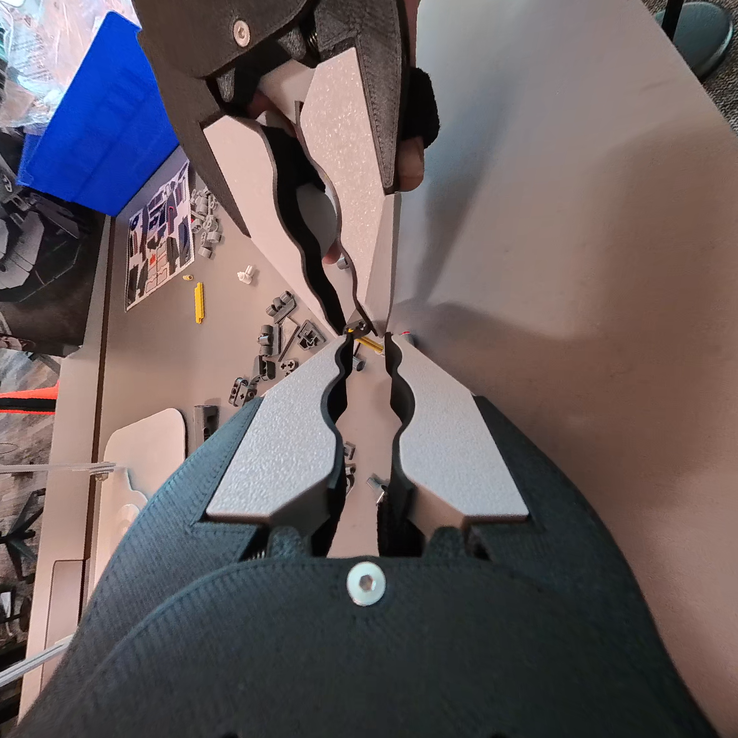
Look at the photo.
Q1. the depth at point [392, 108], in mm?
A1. 97

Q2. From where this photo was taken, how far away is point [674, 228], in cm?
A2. 12.7

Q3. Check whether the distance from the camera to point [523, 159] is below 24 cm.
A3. yes

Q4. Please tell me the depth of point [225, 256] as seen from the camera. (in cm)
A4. 30.2

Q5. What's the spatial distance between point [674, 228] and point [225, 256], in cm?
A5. 32.2

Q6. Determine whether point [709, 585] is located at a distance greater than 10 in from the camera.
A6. no

